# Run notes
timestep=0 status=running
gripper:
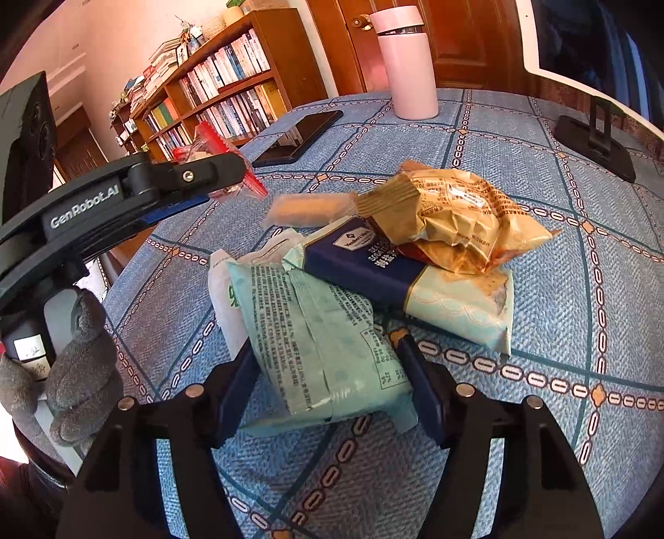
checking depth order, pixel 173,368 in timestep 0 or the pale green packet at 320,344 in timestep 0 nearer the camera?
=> Should be the pale green packet at 320,344 in timestep 0.
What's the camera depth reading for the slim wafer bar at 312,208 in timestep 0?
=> It's about 18.9 cm away.
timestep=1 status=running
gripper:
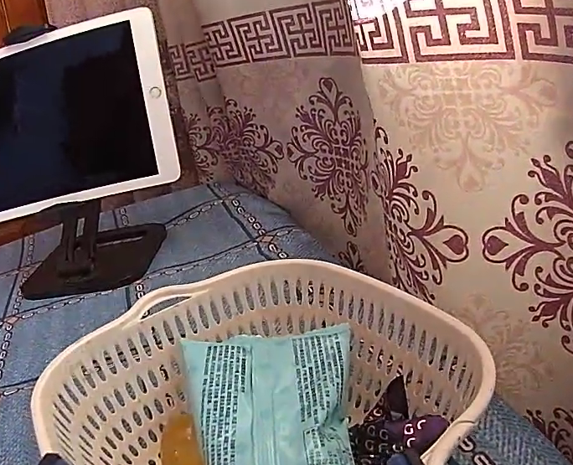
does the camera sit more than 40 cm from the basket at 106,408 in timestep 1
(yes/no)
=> no
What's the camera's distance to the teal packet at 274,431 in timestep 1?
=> Looks like 18.6 cm.
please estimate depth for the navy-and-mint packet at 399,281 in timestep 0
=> Its depth is about 10.5 cm.
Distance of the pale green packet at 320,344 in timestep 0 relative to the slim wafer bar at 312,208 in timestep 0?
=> The distance is about 11.8 cm.
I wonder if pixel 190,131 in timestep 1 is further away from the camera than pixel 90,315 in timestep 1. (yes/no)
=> yes
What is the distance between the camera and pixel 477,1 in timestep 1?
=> That's 21.3 cm.
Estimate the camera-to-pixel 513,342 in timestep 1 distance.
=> It's about 27.4 cm away.
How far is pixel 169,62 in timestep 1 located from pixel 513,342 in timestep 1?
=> That's roughly 55.8 cm.
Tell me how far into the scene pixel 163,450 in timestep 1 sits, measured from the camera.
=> I'd estimate 21.0 cm.
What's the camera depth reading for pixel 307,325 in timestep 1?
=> About 27.7 cm from the camera.
